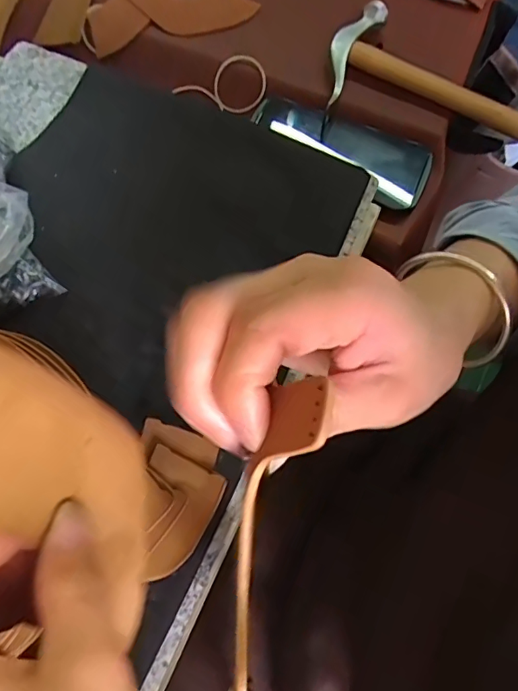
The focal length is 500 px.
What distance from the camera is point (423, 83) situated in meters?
0.463

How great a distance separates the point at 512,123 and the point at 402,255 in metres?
0.165

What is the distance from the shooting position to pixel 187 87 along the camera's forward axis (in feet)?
1.576

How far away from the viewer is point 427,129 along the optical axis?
0.460m

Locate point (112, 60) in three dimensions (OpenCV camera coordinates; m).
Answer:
(-0.139, -0.271, 0.478)

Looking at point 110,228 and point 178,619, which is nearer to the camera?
point 178,619

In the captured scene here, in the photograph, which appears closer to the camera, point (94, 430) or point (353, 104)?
point (94, 430)

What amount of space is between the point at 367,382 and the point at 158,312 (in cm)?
17.8

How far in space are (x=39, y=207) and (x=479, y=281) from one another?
0.874 ft

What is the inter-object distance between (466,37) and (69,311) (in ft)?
1.642

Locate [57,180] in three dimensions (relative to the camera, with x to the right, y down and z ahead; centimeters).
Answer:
(-13.3, -11.0, 33.4)

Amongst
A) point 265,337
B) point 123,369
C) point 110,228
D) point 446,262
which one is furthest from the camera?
point 110,228

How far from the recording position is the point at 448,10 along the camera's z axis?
0.520 metres

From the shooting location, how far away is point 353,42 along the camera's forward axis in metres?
0.465

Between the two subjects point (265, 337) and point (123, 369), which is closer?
point (265, 337)

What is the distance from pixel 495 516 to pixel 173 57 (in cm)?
47.2

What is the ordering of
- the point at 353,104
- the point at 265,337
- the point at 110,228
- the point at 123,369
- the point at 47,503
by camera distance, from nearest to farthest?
the point at 265,337 → the point at 47,503 → the point at 123,369 → the point at 110,228 → the point at 353,104

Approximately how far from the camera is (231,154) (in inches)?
13.30

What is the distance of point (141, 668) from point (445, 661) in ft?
0.463

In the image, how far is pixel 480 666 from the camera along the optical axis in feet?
0.725

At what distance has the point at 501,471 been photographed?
257 millimetres

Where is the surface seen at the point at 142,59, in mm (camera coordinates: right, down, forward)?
(-110, -271, 477)

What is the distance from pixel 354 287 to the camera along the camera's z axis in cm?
14.7
